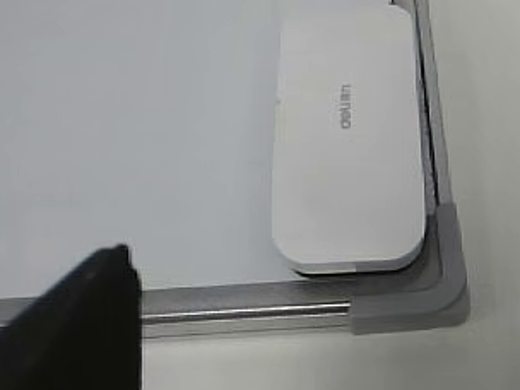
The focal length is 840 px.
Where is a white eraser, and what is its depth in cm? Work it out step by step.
Pixel: (346, 156)
Edges: (275, 143), (419, 136)
Size in pixels = √((419 - 275)² + (143 - 136)²) = 144 px
True size ≈ 6.0 cm
Depth = focal length × true size / size in pixels = 840 × 6.0 / 144 = 35.0 cm
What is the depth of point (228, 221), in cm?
36.0
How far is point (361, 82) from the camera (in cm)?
36.6
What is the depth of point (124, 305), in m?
0.11
